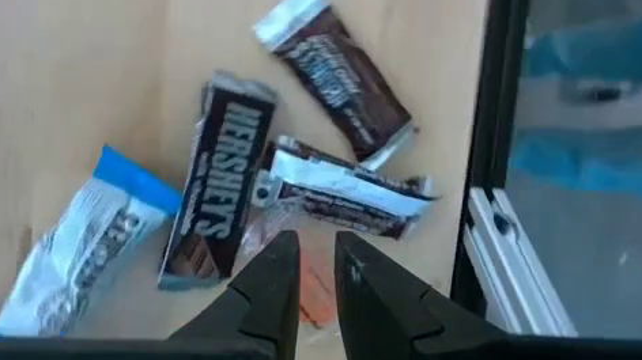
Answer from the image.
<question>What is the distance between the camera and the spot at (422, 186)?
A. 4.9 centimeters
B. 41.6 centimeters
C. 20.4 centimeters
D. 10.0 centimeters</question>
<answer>C</answer>
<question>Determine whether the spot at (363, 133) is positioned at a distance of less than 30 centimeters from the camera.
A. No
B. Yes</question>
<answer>B</answer>
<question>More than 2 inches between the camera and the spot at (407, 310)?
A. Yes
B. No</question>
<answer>A</answer>
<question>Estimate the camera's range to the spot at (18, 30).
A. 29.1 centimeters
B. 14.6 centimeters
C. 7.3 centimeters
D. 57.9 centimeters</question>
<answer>B</answer>
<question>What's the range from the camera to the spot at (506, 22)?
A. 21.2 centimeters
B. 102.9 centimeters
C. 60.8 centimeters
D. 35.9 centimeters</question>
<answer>A</answer>
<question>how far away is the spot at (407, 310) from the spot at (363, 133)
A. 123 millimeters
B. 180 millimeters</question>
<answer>A</answer>
